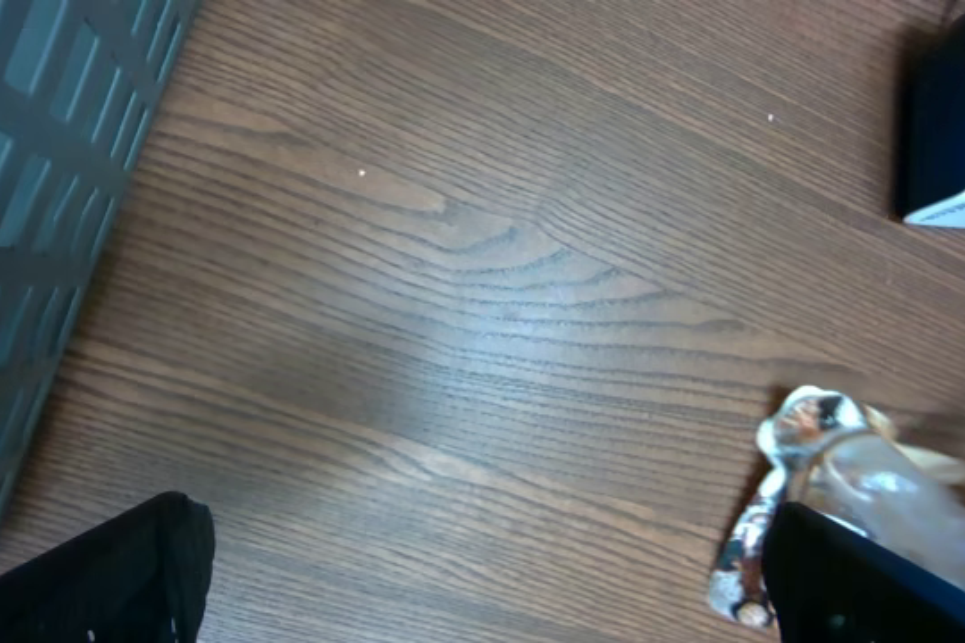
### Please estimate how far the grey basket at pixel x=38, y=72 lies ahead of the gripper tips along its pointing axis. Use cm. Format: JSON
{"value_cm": 7.7}

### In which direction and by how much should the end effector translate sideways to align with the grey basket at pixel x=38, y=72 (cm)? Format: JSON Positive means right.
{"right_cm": -10.4}

